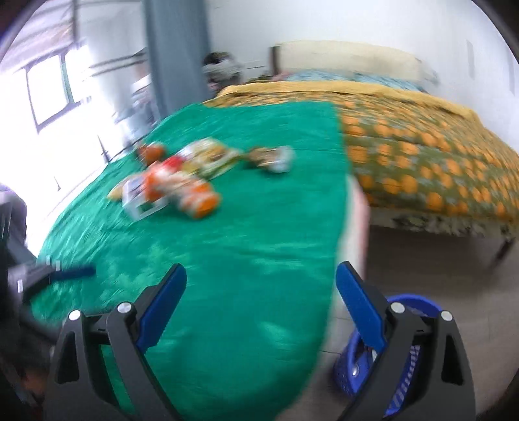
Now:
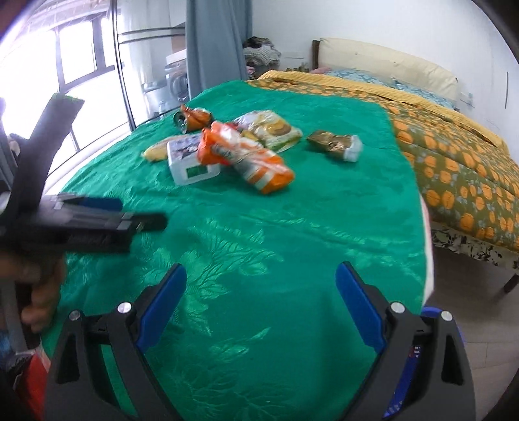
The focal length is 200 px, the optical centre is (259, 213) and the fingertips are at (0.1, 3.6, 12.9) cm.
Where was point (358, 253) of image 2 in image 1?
[268, 261]
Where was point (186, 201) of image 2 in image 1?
[139, 234]
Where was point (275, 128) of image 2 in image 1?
[213, 154]
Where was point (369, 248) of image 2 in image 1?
[281, 255]
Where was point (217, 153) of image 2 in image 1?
[156, 191]
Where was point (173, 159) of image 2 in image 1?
[129, 198]
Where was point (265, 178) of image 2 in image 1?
[193, 206]
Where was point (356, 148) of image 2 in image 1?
[286, 158]
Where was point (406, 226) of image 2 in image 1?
[324, 228]
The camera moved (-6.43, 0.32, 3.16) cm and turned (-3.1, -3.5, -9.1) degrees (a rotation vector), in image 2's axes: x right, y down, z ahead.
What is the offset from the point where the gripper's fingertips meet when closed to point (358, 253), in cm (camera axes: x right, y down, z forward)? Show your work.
In image 1: (268, 261)
Lens distortion: too large to triangulate
Estimated depth: about 13.7 cm
Right of the camera: about 7.6 cm
Down from the camera: about 3.1 cm
Offset = (right, down, depth) - fingertips = (7.6, 3.1, 13.7) - (0.1, 3.6, 12.9) = (7.5, -0.5, 0.8) cm
Would the fingertips close on that exact spot? no
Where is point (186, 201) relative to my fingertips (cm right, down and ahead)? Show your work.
In image 1: (139, 234)
Lens distortion: too large to triangulate
Estimated depth: about 19.9 cm
Right of the camera: about -7.7 cm
Down from the camera: about -1.3 cm
Offset = (right, down, depth) - fingertips = (-7.7, -1.3, 19.9) - (0.1, 3.6, 12.9) = (-7.8, -4.9, 7.0) cm
Would the fingertips close on that exact spot? no
